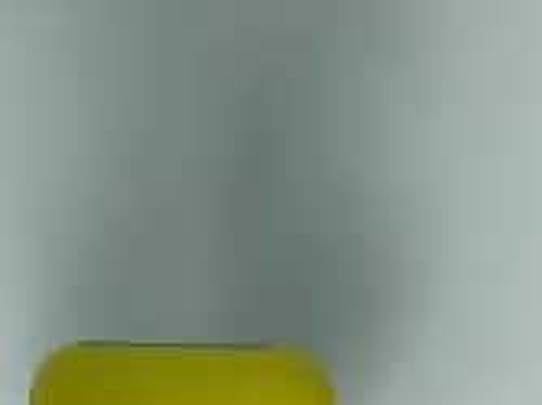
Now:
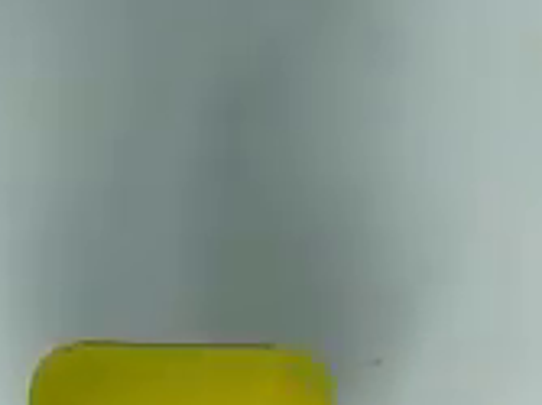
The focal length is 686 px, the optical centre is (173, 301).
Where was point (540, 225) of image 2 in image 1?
[324, 124]
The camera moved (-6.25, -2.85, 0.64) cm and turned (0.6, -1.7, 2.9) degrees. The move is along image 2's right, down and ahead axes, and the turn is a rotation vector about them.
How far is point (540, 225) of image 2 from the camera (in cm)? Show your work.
In image 1: (324, 124)
Lens distortion: too large to triangulate
Depth by eye: about 18.2 cm
